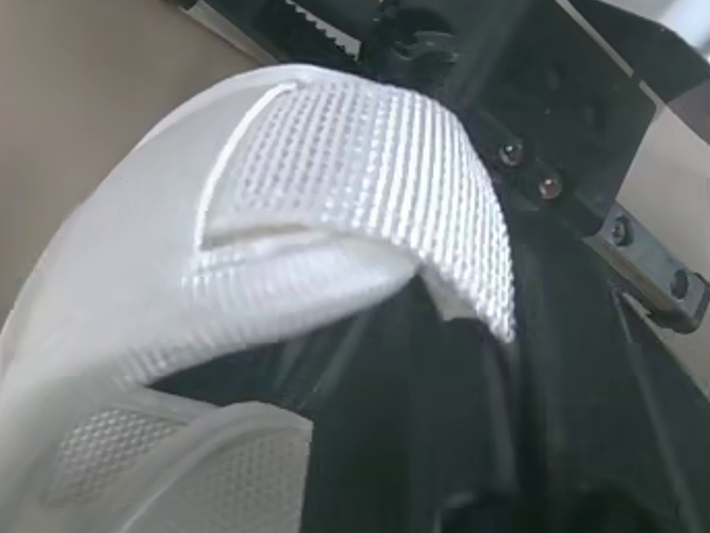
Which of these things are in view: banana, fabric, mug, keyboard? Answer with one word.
Fabric

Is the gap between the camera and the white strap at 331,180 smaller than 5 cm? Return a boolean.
false

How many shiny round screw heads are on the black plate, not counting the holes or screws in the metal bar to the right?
Two screw heads

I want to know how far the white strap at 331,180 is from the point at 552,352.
Approximately 2.3 cm.

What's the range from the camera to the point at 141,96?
About 21.1 cm.

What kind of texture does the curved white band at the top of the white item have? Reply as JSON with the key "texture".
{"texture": "woven and ribbed"}

